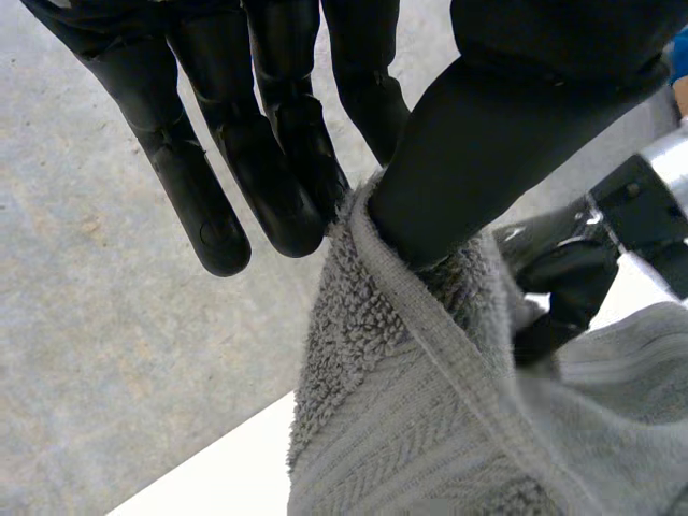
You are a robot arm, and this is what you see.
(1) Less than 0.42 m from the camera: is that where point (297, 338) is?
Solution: no
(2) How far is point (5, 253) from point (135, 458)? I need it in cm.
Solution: 37.2 cm
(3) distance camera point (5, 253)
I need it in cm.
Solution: 61.2 cm
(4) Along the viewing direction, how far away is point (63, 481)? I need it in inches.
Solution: 25.1 in
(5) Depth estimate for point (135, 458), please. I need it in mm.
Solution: 675 mm
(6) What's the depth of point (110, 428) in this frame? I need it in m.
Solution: 0.661 m
